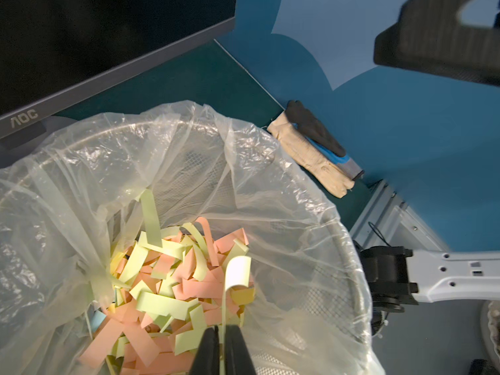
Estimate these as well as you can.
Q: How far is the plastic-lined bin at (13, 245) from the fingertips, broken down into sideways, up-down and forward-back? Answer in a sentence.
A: To land the fingertips on the plastic-lined bin at (13, 245), translate the gripper 10.4 cm left, 2.1 cm up and 2.7 cm forward.
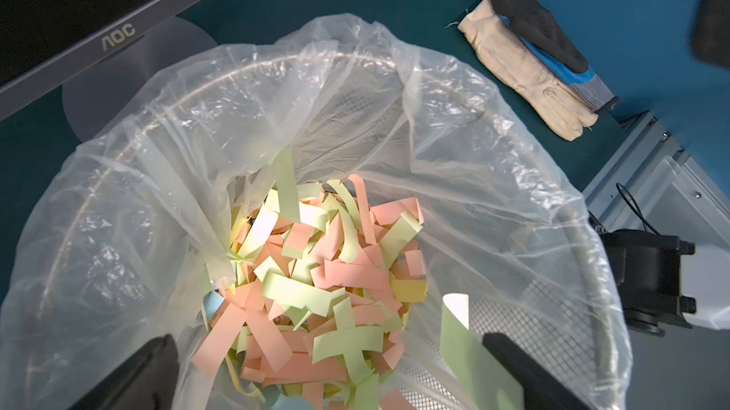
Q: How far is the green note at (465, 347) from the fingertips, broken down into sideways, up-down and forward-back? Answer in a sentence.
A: To land the fingertips on the green note at (465, 347), translate the gripper 4.3 cm right, 0.5 cm down and 0.1 cm forward.
